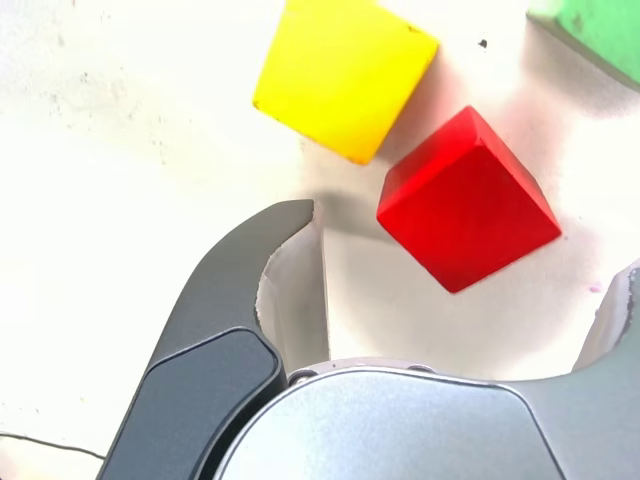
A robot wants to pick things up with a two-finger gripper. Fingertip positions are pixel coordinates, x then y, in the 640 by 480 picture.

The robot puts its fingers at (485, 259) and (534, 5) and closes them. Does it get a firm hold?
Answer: No

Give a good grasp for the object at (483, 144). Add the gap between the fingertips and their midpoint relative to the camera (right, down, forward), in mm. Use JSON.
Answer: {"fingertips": [[368, 197], [558, 196]], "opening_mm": 68, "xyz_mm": [53, -16, 147]}

